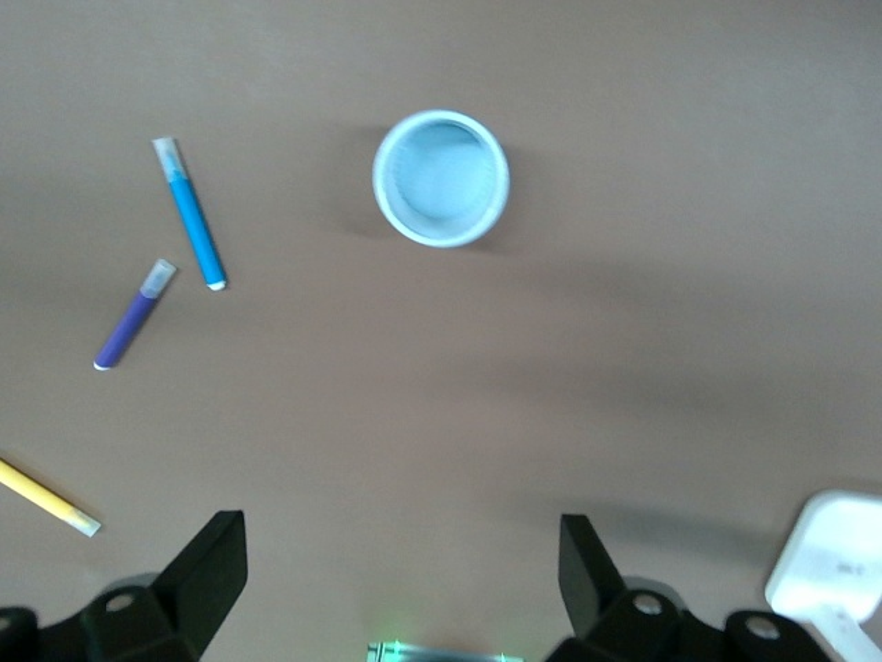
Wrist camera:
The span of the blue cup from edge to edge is 93 millimetres.
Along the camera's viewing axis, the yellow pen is 559 millimetres out.
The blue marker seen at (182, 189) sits 451 millimetres from the camera.
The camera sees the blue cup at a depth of 448 millimetres.
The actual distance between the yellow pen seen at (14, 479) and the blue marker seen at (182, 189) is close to 376 millimetres.
